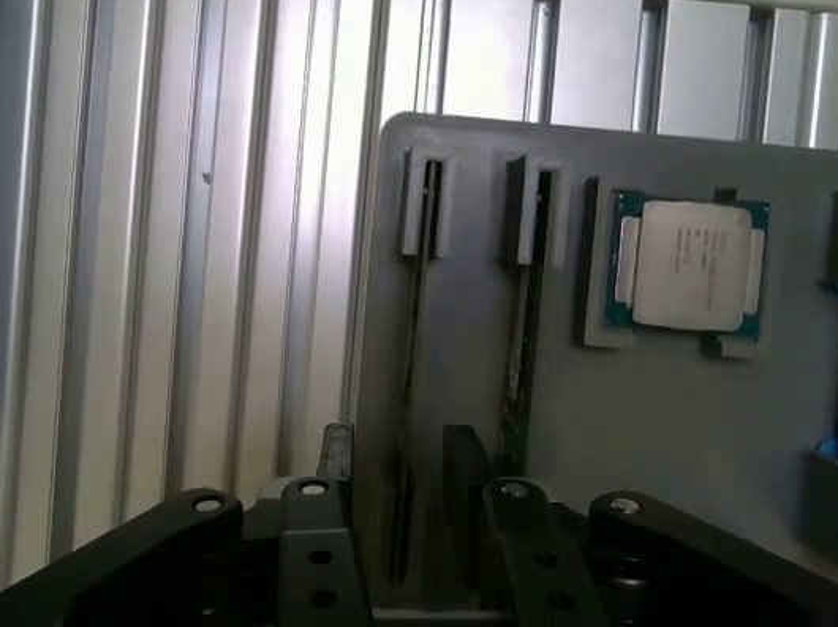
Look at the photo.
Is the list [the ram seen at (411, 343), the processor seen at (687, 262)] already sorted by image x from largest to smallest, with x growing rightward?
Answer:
no
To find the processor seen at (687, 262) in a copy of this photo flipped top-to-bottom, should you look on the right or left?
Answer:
right
